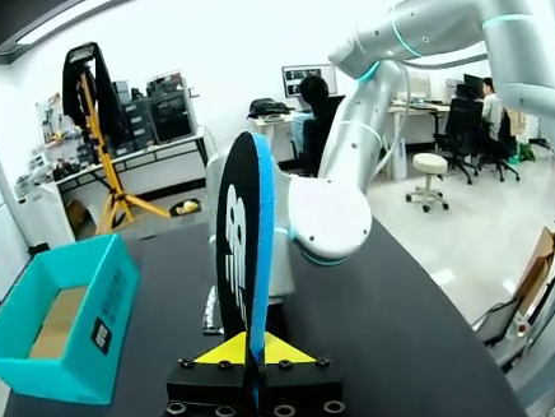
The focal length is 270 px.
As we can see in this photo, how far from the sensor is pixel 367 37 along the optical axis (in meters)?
0.393

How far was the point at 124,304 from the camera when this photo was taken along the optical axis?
489mm

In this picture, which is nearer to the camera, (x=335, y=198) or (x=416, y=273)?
(x=335, y=198)

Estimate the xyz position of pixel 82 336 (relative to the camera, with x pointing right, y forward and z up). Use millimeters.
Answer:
(-310, 309, -198)

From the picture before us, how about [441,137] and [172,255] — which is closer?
[172,255]

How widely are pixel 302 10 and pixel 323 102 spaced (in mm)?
1747

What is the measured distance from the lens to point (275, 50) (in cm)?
257.6

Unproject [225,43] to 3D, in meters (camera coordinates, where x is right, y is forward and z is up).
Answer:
(-0.504, 2.438, 1.756)

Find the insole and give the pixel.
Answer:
(239, 226)

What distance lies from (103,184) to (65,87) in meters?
1.322

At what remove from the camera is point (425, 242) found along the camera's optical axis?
5.855 ft

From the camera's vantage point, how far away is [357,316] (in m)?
0.449

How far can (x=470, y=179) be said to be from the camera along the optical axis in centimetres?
254.2

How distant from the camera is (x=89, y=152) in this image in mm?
2207

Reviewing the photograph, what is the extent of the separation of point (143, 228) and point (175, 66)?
2.296 metres

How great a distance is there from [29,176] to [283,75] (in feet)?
10.189

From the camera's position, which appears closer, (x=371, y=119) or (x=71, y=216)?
(x=371, y=119)

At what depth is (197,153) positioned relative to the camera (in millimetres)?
2931
